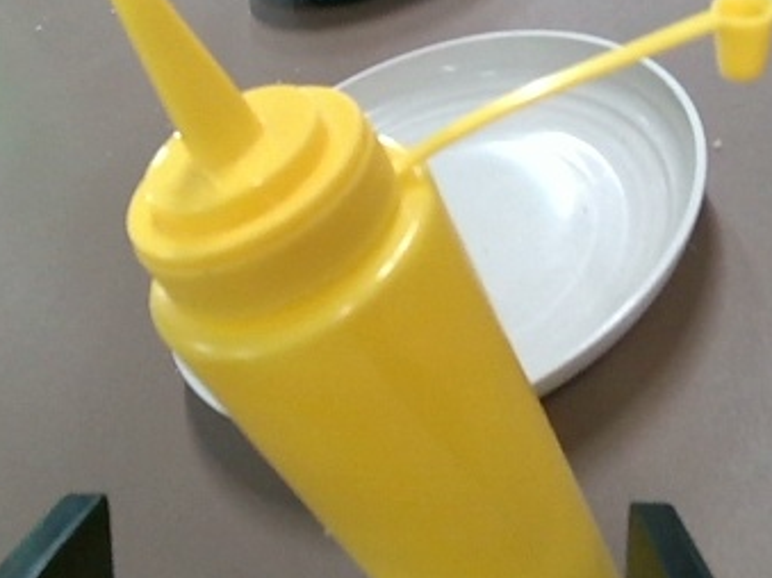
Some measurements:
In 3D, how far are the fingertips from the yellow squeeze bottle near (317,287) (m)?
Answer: 0.069
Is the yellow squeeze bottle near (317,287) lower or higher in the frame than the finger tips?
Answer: higher
